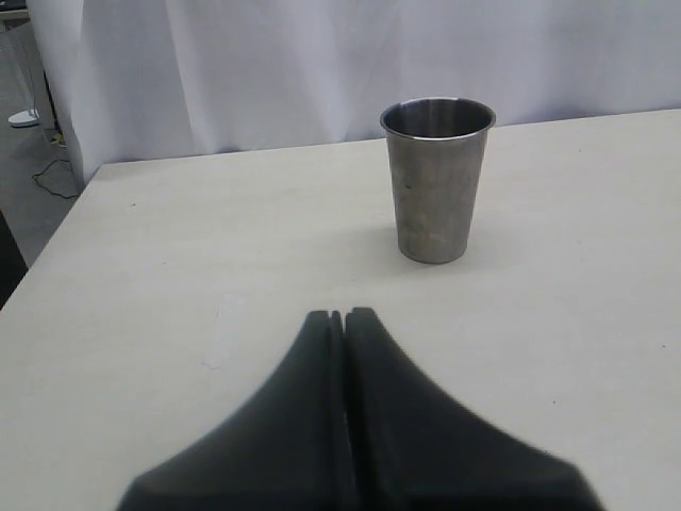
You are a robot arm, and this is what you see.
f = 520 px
The spot at pixel x=559, y=113 and the spot at pixel x=651, y=372: which is further from the camera?

spot at pixel x=559, y=113

Estimate the camera's range to the spot at pixel x=155, y=307. Measure in cm. A rough figure will do. Digits only.

43

Depth estimate for the spot at pixel x=620, y=108, please. Measure in cm. A rough figure will do. Digits only.

72

At what distance from the camera does the spot at pixel x=481, y=37 appear in cm? A rough figure will do. Digits only.

64

